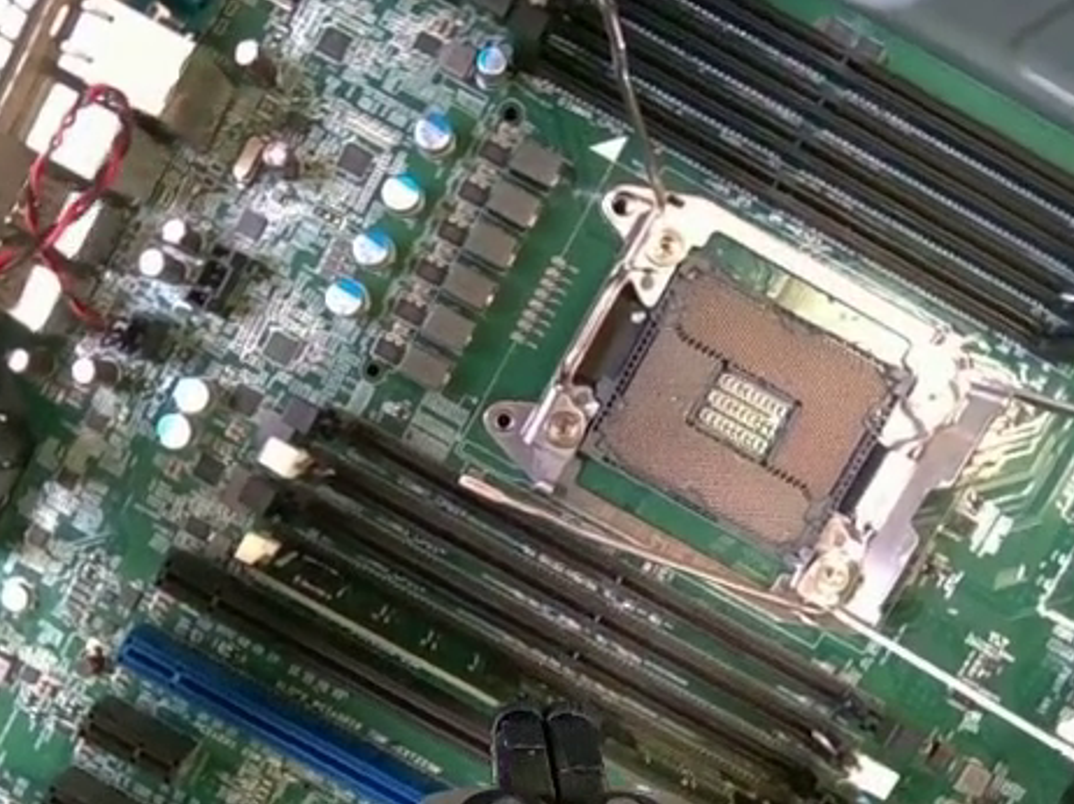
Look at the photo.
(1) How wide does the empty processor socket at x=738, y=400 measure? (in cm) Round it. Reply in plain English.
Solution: The estimated width of the empty processor socket at x=738, y=400 is 6cm.
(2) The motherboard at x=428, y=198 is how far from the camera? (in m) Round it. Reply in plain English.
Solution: The z-distance from the camera to the motherboard at x=428, y=198 is 0.21m.
